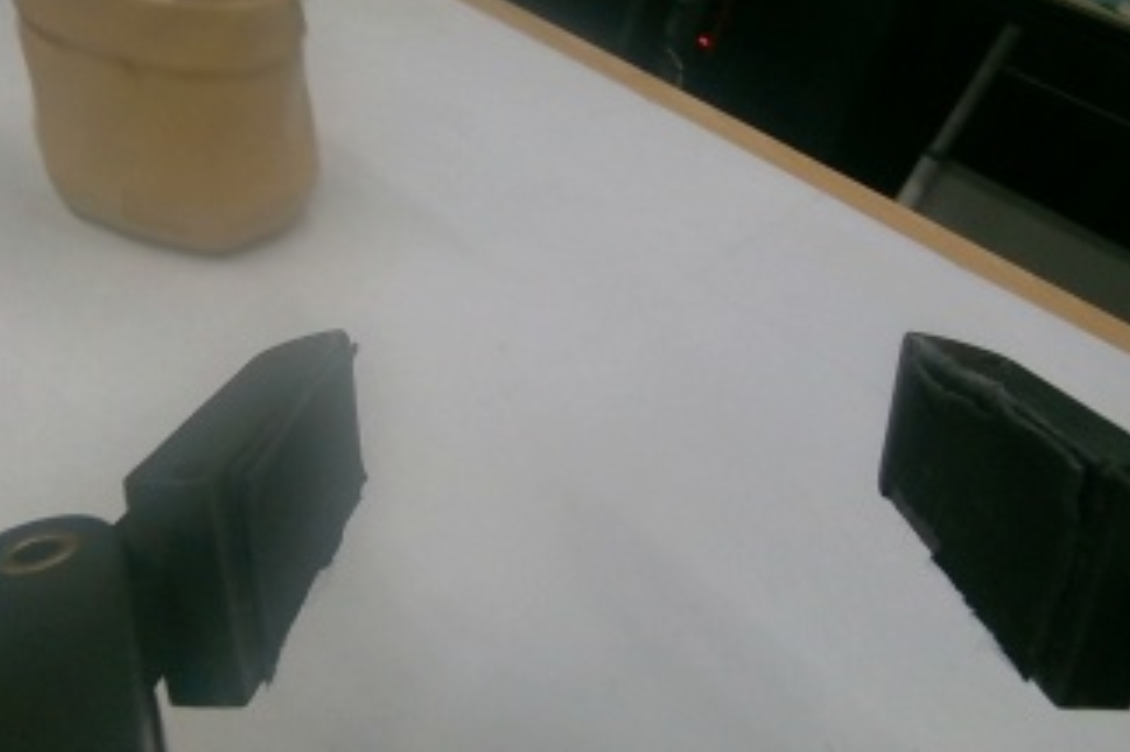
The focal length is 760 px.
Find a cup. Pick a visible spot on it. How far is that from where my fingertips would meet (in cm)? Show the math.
Where the fingertips would meet: pixel (622, 400), depth ≈ 11.2 cm
Cup: pixel (169, 103), depth ≈ 21.0 cm
Forward = object depth - fingertip depth = 21.0 - 11.2 = 9.8 cm
Right of the fingertips ≈ -11.8 cm
Down from the fingertips ≈ -7.7 cm
Distance = sqrt(forward^2 + right^2 + down^2) = sqrt(9.8^2 + (-11.8)^2 + (-7.7)^2) = 17.2 cm
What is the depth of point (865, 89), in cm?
155.1
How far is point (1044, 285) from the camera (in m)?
0.44
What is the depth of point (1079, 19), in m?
0.93
